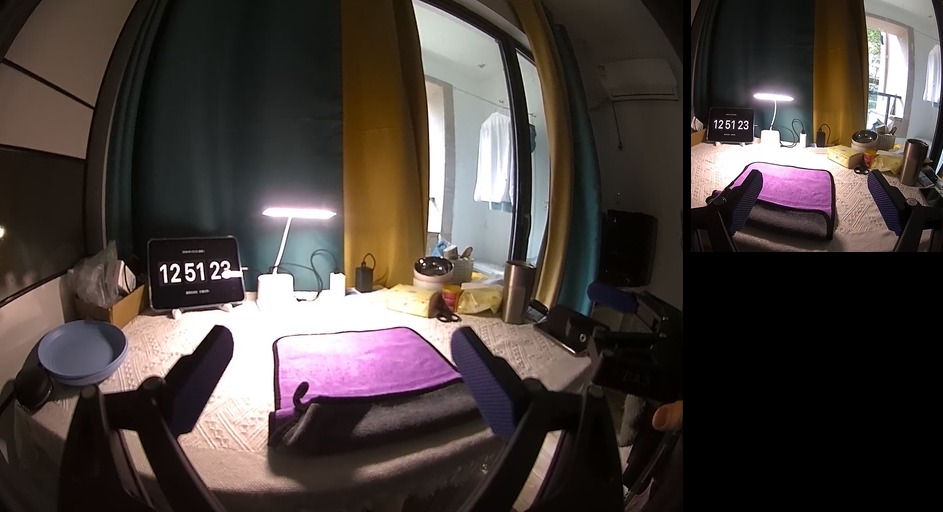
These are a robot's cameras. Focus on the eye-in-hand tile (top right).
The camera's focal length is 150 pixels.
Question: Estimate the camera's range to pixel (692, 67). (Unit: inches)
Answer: 22.0

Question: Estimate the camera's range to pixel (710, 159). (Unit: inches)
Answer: 18.8

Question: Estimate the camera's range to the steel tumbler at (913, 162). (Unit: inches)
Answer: 15.9

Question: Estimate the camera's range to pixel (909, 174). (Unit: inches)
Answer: 16.3

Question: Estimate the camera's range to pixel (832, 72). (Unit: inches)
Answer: 26.6

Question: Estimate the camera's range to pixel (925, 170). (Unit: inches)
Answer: 18.2

